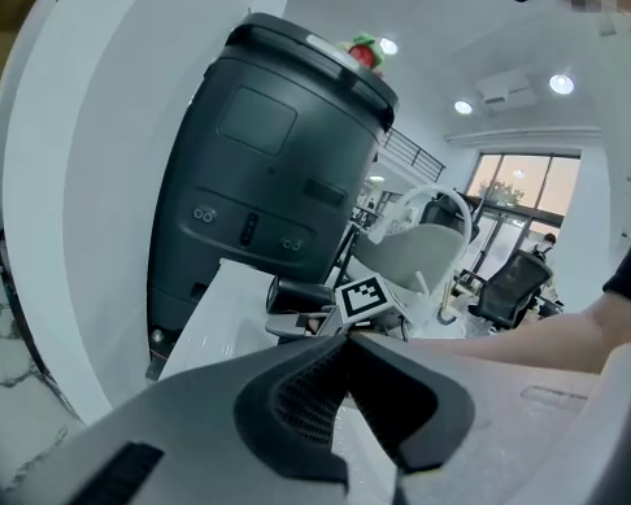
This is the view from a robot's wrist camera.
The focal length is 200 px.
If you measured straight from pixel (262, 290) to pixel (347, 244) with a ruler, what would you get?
23.1 in
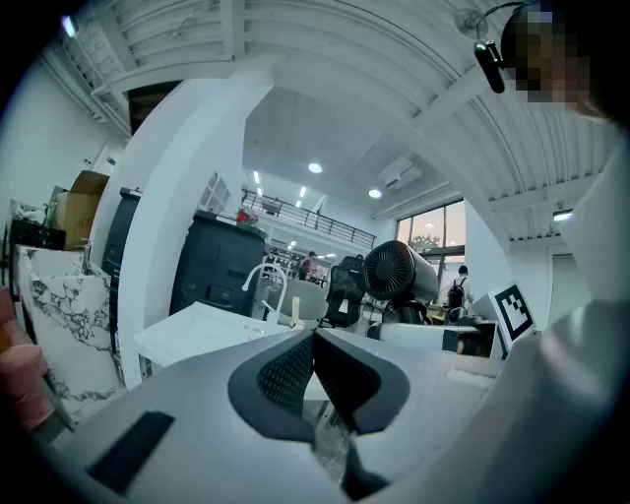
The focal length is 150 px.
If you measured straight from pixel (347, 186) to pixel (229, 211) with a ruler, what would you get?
198.2 in
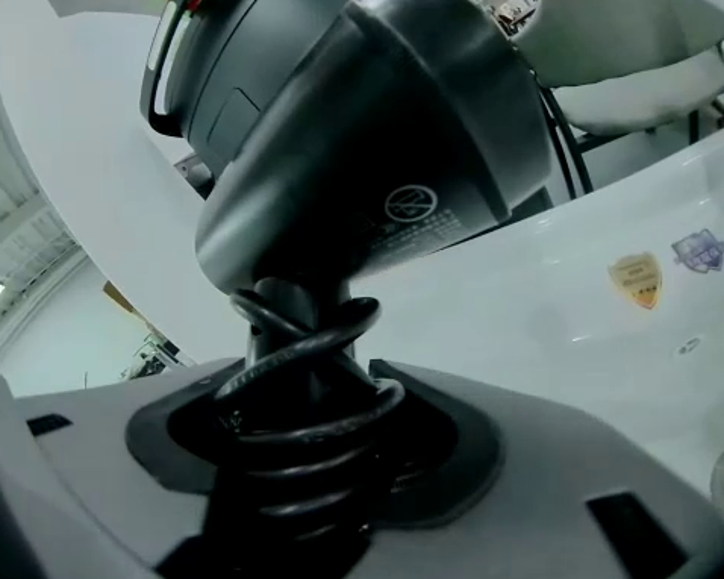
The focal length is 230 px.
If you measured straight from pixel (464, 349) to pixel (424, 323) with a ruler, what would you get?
2.0 in
